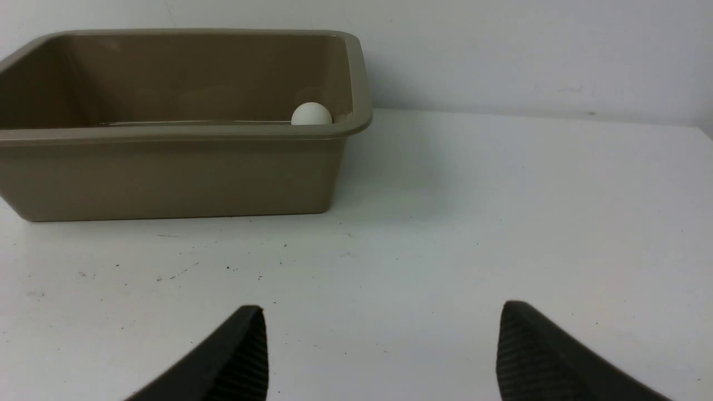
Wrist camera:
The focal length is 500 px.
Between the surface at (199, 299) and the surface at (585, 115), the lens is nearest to the surface at (199, 299).
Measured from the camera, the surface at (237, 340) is 9.6 cm away.
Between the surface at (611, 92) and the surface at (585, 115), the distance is 3.5 cm.
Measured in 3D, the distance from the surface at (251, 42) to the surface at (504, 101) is 27.9 cm.
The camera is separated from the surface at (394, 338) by 30.6 cm.
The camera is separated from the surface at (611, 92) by 54.8 cm.
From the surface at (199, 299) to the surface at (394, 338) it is 12.9 cm.
